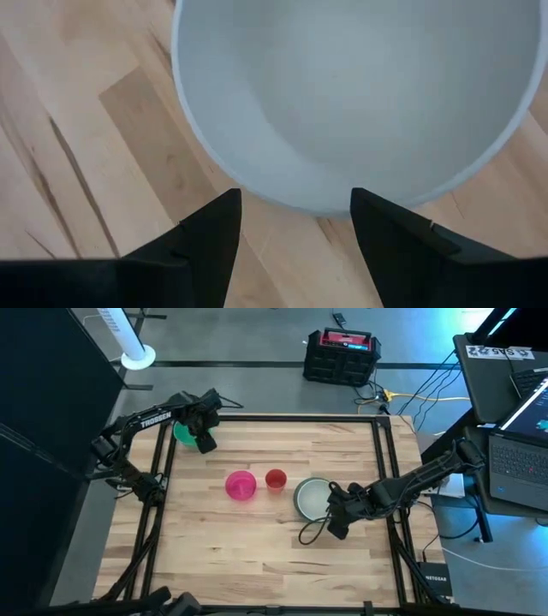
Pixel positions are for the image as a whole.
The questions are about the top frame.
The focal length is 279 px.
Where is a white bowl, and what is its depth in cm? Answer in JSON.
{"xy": [343, 94], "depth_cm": 19.7}
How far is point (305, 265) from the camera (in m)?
0.208
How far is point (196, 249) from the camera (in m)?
0.061
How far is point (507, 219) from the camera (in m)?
0.192
